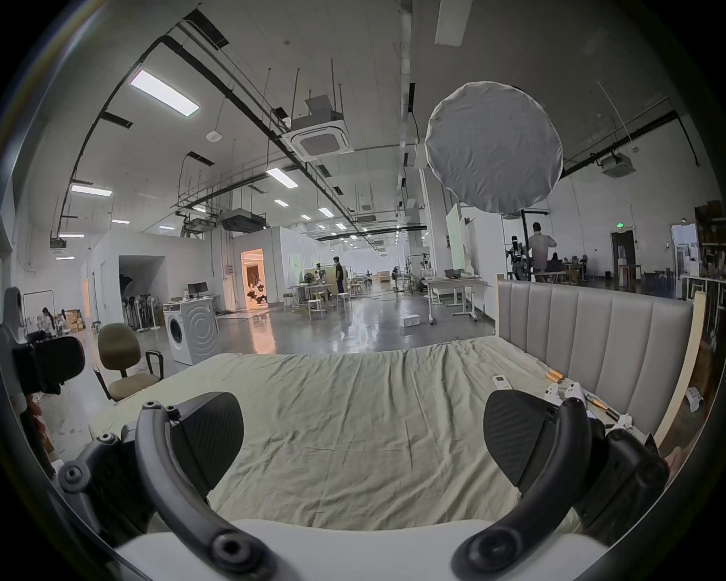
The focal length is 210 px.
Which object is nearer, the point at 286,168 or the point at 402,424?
the point at 402,424

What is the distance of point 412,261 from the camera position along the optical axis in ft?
25.242

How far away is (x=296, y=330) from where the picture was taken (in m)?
4.148

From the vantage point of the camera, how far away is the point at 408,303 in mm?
5831

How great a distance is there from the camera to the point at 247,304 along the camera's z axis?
24.133 ft

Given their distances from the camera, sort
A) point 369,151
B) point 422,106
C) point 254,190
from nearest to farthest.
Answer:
point 422,106 < point 369,151 < point 254,190

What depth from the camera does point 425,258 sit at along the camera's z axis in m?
7.601

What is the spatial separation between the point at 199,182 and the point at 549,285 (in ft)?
31.427

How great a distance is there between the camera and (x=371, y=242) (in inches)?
314.99

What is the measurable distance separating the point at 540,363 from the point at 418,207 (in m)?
7.852

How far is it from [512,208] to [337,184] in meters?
8.342

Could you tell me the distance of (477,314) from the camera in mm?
3546

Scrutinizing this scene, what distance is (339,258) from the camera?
316.27 inches

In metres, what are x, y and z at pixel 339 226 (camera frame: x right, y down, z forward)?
(-0.940, -2.565, 8.305)

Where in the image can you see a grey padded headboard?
[589, 345]

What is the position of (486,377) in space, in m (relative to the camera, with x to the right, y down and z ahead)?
(0.503, 0.355, 0.740)

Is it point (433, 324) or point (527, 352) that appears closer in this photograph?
point (527, 352)

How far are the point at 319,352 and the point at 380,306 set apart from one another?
10.822 ft
